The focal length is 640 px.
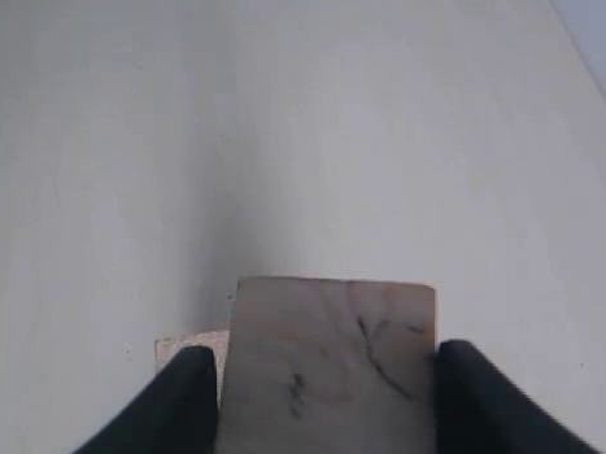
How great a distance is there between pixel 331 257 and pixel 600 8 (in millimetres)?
367

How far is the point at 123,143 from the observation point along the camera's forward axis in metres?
0.546

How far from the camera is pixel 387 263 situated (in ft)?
1.624

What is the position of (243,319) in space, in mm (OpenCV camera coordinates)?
(-12, 19, 129)

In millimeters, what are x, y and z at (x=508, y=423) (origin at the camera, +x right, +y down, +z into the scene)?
(28, 27, 87)

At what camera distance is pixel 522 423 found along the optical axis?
0.087 meters

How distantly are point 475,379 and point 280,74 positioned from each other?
527 mm

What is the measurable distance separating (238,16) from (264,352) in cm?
56.4

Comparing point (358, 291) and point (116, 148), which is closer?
point (358, 291)

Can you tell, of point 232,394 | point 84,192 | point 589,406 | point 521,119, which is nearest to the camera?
point 232,394

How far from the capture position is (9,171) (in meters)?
0.525

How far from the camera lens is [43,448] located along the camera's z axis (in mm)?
414

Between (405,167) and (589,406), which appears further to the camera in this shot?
(405,167)

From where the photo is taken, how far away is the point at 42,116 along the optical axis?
557 millimetres

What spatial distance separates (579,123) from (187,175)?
35.7cm

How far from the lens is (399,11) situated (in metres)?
0.652

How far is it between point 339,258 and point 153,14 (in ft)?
1.056

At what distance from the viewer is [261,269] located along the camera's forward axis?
488mm

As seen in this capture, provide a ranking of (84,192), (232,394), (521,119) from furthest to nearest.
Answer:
(521,119)
(84,192)
(232,394)

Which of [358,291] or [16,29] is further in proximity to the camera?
[16,29]

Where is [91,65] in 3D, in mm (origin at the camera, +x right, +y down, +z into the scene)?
(-194, -148, 592)

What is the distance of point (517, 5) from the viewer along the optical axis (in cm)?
66.6

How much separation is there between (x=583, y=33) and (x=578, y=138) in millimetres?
134
